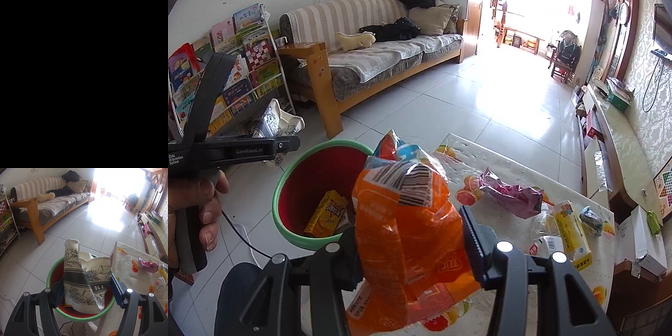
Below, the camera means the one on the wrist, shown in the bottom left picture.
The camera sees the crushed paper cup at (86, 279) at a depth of 78 millimeters.
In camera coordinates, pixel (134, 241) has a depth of 1219 millimeters.
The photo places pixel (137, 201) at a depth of 2065 millimeters.
